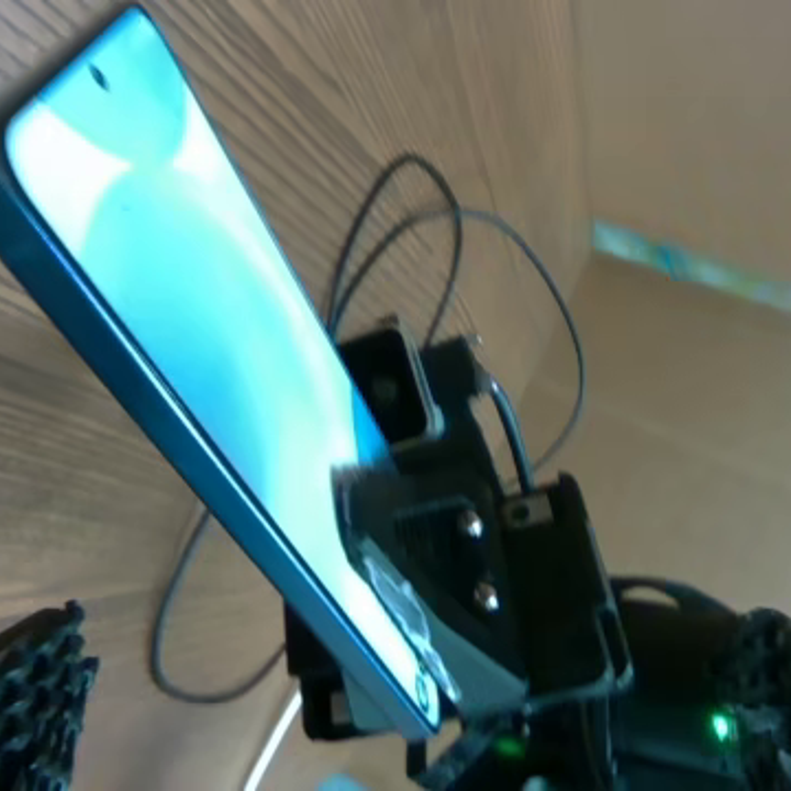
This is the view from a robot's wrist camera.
Prompt: How far in front of the tool tip does the phone seen at (x=104, y=196) sit along the approach axis, ignoring sideways offset? Tell me briefly.
Response: 2.6 cm or so.

Prompt: Is the closest approach of the TCP's axis to the phone seen at (x=104, y=196) within 4 cm? (Y/N)
Response: N.

